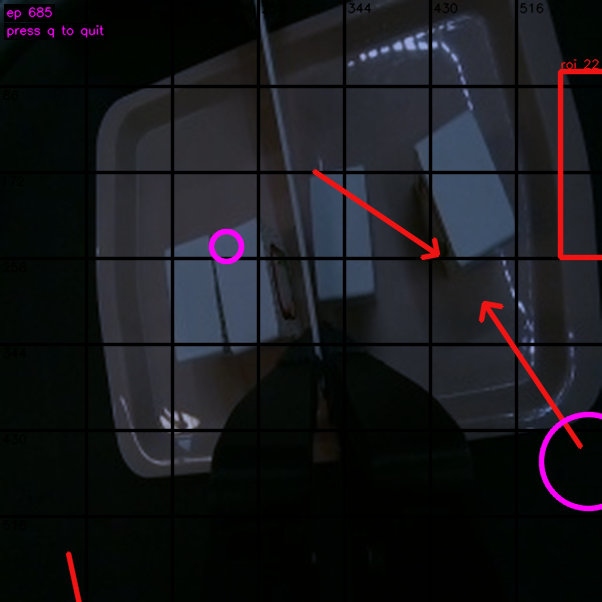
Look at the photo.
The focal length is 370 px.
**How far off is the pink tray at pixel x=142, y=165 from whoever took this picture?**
About 20.2cm

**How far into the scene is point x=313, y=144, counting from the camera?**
About 17.9cm

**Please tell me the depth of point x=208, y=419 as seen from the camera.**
About 18.0cm

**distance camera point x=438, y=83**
About 16.7cm

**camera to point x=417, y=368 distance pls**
About 15.8cm

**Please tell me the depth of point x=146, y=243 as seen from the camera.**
About 19.7cm

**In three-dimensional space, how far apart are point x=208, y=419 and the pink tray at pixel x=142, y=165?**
About 11.0cm

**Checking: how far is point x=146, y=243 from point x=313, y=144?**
About 9.7cm

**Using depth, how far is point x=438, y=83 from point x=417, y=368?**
About 9.7cm

